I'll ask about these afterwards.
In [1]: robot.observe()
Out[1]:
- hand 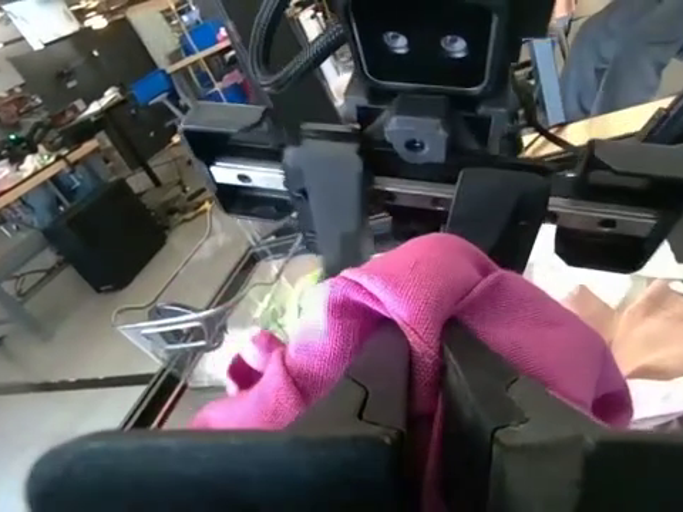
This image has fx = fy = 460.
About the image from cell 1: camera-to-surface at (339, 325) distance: 9.9cm
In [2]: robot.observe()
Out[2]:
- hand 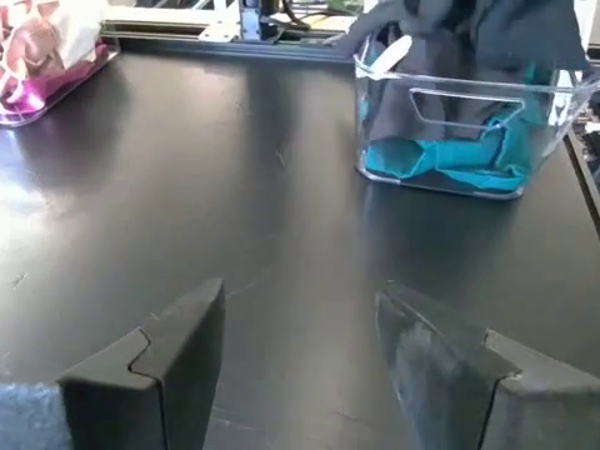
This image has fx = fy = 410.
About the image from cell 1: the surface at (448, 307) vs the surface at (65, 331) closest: the surface at (448, 307)
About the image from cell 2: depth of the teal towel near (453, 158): 33.6cm
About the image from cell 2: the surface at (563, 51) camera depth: 29.8cm
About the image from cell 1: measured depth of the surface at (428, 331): 8.8cm
